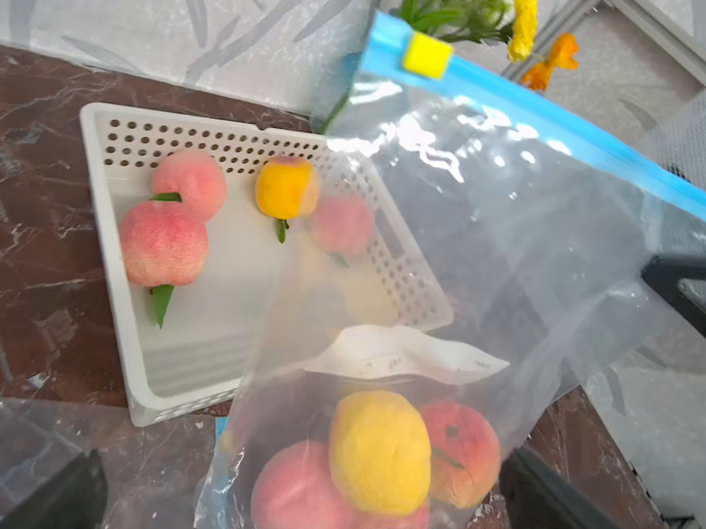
Which side border of the image, right or left, has more space between it and the white perforated basket located at (182, 362)?

right

If the camera pans left, will the white perforated basket located at (182, 362) drift toward the middle of the frame?

yes

